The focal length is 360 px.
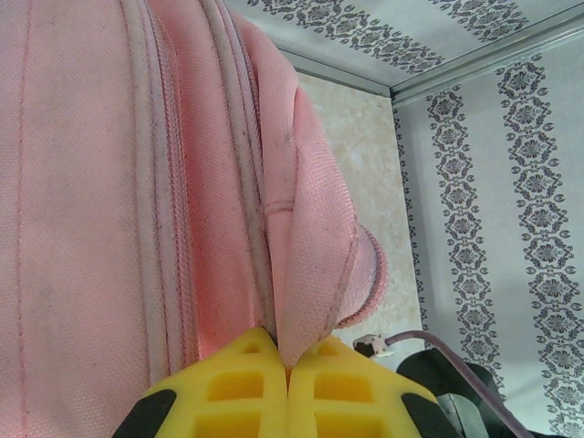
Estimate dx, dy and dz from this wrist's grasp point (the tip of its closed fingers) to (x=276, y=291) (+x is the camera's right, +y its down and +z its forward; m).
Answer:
(-0.003, -0.017, -0.006)

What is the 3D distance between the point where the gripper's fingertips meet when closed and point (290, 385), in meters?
0.03

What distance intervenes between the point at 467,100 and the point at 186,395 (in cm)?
76.3

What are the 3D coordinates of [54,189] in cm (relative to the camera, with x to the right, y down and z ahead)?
(-7.7, -1.1, 11.8)

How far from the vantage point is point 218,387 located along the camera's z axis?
71 mm

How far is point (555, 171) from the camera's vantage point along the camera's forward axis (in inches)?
23.13

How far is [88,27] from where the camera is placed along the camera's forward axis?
0.410 ft

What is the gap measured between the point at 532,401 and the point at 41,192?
0.80 meters

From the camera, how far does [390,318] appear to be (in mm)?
627

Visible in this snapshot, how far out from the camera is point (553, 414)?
0.61 meters

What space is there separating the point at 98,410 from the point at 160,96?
9.6 cm

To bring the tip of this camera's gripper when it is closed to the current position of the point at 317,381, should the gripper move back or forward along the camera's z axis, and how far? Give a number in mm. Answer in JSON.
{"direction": "back", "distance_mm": 23}

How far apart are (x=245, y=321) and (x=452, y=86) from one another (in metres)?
0.74

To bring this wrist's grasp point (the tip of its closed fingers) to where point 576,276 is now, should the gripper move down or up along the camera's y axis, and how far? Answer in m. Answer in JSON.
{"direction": "down", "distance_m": 0.053}

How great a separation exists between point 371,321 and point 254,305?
531 millimetres

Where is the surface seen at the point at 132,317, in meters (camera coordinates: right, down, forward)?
(-0.044, 0.027, 0.102)

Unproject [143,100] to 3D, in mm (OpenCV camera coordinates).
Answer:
(-45, -38, 113)

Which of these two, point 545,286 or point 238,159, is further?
point 545,286

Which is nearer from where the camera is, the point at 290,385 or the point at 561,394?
the point at 290,385

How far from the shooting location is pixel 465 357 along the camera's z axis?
712 millimetres

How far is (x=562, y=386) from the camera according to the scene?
1.966 feet

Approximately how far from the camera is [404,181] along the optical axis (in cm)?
78.6

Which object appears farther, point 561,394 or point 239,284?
point 561,394

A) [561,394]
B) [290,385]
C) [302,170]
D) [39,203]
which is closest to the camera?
[290,385]

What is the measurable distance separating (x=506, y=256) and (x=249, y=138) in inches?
26.92

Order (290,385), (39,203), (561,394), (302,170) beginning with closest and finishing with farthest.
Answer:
(290,385), (302,170), (39,203), (561,394)

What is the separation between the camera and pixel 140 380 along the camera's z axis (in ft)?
0.32
